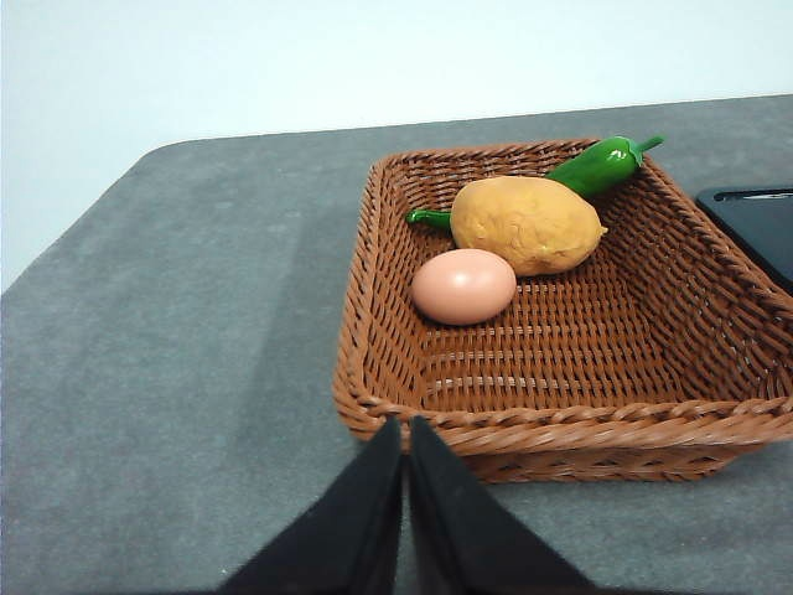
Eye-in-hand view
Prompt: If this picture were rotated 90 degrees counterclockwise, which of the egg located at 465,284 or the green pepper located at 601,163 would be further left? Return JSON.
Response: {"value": "the green pepper"}

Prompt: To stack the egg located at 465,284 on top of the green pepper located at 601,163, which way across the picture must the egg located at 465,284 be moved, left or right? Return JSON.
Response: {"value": "right"}

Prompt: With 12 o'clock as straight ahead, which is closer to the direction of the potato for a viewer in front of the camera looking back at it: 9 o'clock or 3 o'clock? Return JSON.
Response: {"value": "9 o'clock"}

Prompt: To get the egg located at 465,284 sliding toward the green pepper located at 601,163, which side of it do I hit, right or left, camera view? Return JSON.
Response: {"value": "left"}

